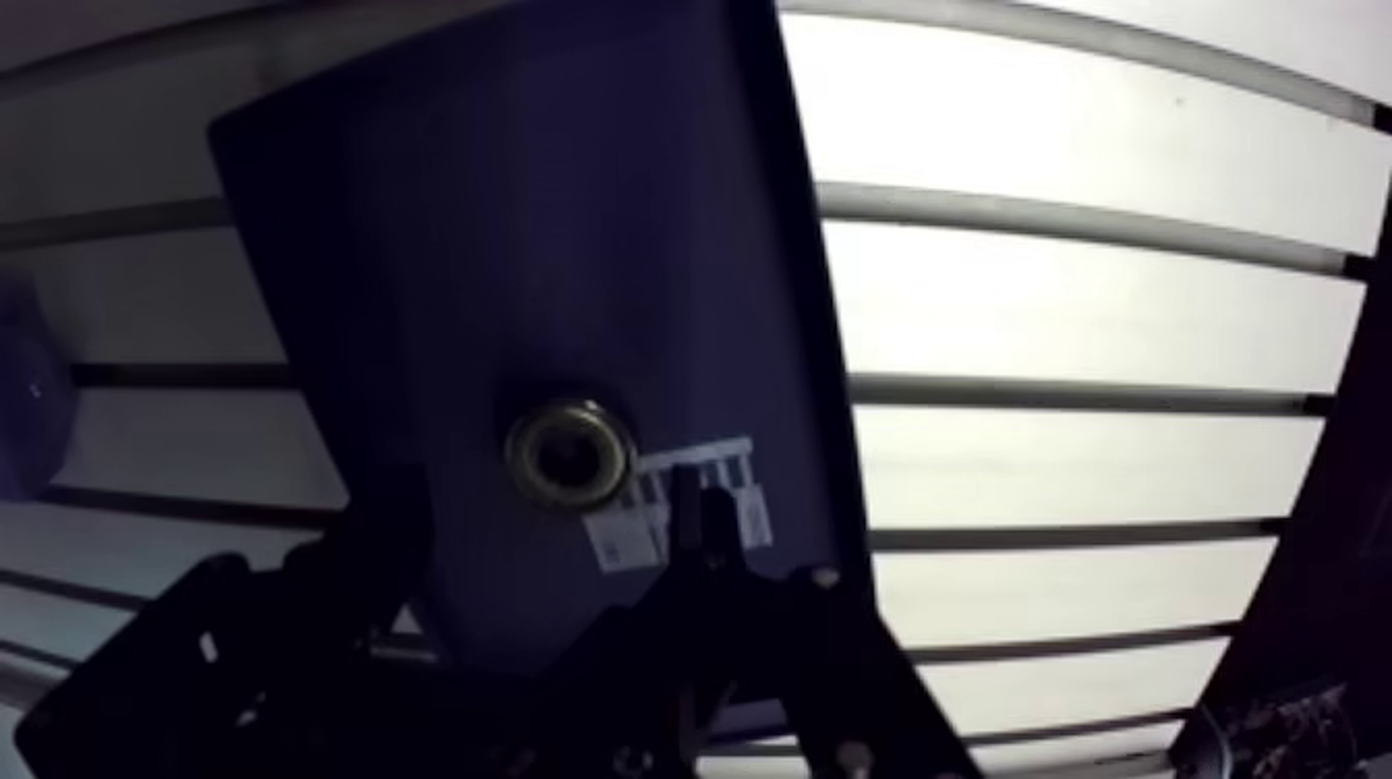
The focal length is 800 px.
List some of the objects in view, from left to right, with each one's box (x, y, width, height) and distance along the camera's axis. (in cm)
- dark blue tray: [211, 0, 659, 675]; 18.2 cm
- brass metal ring: [503, 400, 133, 110]; 20.2 cm

